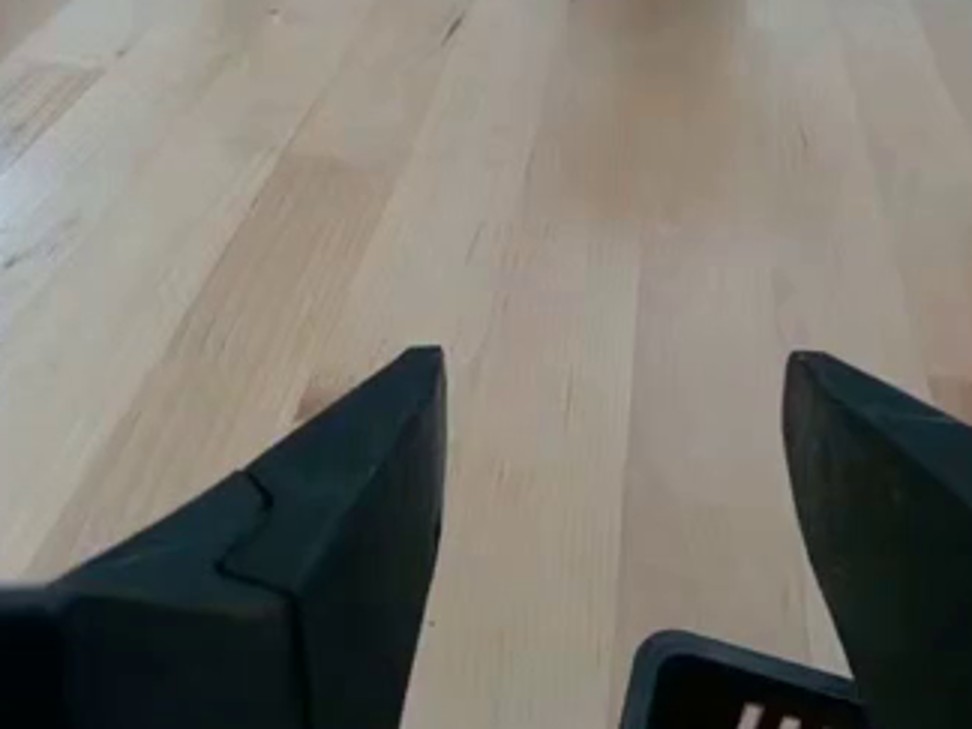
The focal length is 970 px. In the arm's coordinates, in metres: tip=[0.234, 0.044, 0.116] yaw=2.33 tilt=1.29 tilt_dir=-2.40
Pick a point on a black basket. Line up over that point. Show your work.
Black basket: pixel (733, 709)
Going straight down, the gripper lands: below the image
Offset right in the image ≈ 0.031 m
Offset up in the image ≈ 0.009 m
Image right, in the arm's axes = (cos(yaw), sin(yaw)) = (cos(2.33), sin(2.33)) = (-0.688, 0.725)
Image up, in the arm's axes = (-sin(yaw), cos(yaw)) = (-0.725, -0.688)
Move = offset right × image right + offset up × image up = 0.031 × (-0.688, 0.725) + 0.009 × (-0.725, -0.688) = (-0.028, 0.016) m
Goal = tip + move = (0.234, 0.044) + (-0.028, 0.016) = (0.206, 0.060) m
Length of the move = √((-0.028)² + 0.016²) = 0.032 m
Lined up before the move (within 0.02 m)? 0.032 ≥ 0.02, so no
